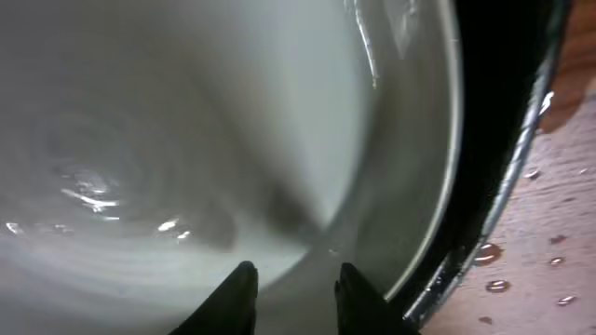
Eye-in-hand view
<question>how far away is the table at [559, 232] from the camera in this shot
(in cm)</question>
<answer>10.8</answer>
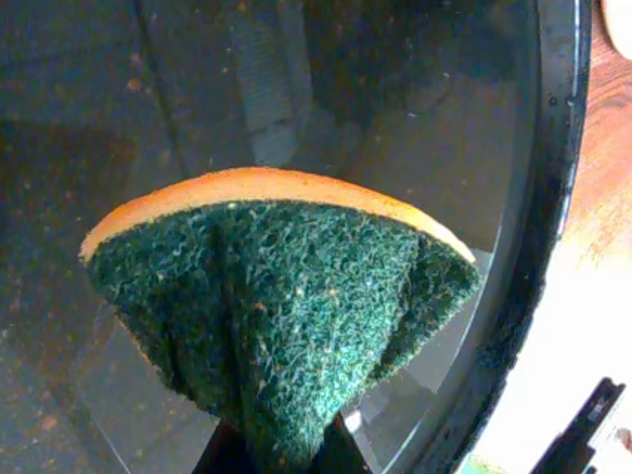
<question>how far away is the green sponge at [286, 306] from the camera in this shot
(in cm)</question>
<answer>7.1</answer>
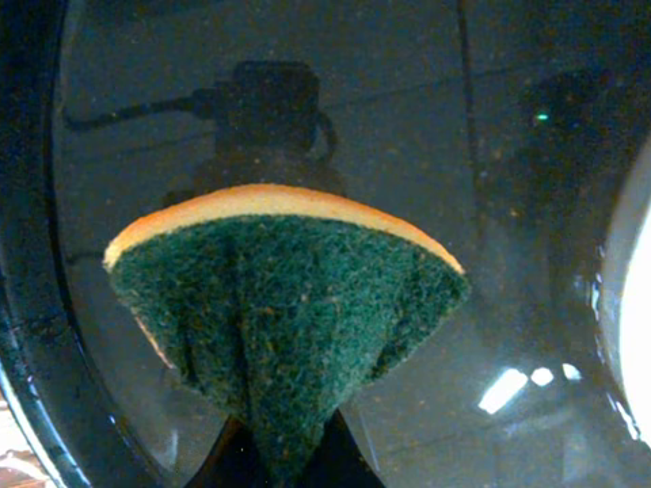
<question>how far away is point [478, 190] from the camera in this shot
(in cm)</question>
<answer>12.9</answer>
